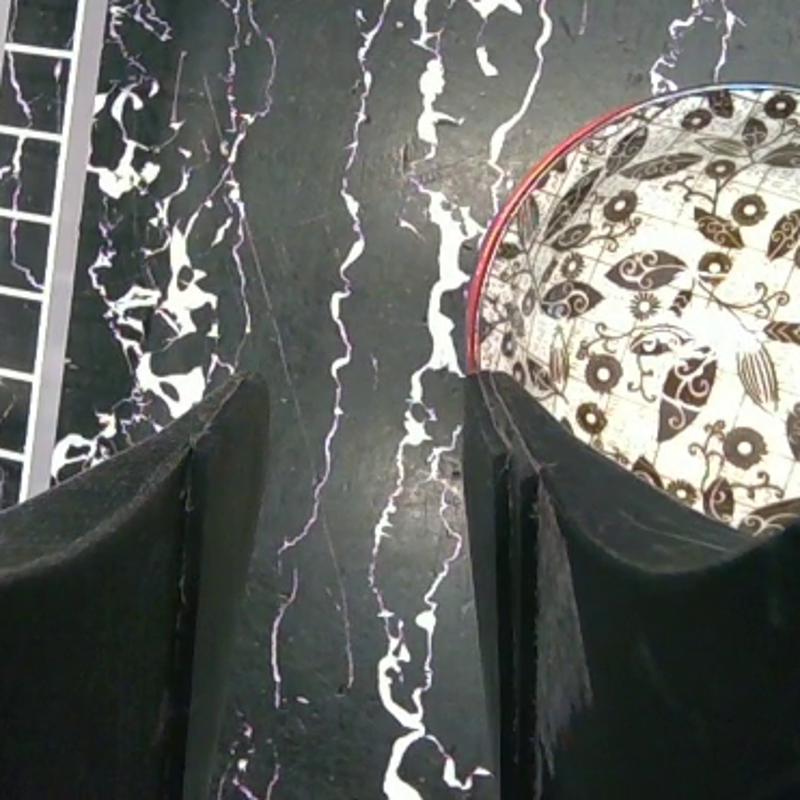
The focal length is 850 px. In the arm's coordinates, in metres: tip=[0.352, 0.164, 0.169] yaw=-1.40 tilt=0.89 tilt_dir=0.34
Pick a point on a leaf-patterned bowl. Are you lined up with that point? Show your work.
Leaf-patterned bowl: at (747, 283)
Spot straight below the gripper: (463, 334)
Gap right in the image ≈ 0.086 m
Gap up in the image ≈ 0.019 m
Image right, in the arm's axes = (cos(yaw), sin(yaw)) = (cos(-1.40), sin(-1.40)) = (0.170, -0.985)
Image up, in the arm's axes = (-sin(yaw), cos(yaw)) = (0.985, 0.170)
Move = gap right × image right + gap up × image up = 0.086 × (0.170, -0.985) + 0.019 × (0.985, 0.170) = (0.033, -0.081) m
Target = tip + move = (0.352, 0.164) + (0.033, -0.081) = (0.385, 0.083) m
Distance to move = √(0.033² + (-0.081)²) = 0.087 m
Lined up (within 0.02 m)? 0.087 ≥ 0.02, so no
